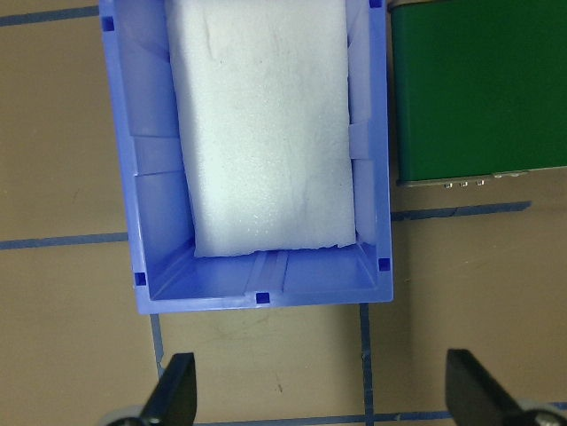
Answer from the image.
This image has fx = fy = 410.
Question: Depth estimate for the spot at pixel (466, 128), please.
Answer: 36.0 centimeters

Question: Guess how far the spot at pixel (27, 319) is from the lens.
Answer: 47.8 centimeters

Question: Estimate depth: the spot at pixel (446, 208).
Answer: 44.3 centimeters

Question: Give me the direct distance from the spot at pixel (221, 312) to the spot at pixel (27, 319).
Answer: 22.9 centimeters

Question: Next: the spot at pixel (467, 24) or the spot at pixel (221, 312), which is closer to the camera?
Answer: The spot at pixel (467, 24)

Question: How far apart are the spot at pixel (466, 128) and the spot at pixel (120, 349) in real space, point to point?
Answer: 43.9 centimeters

Question: what depth is the spot at pixel (120, 349) at
Answer: 48.0 centimeters

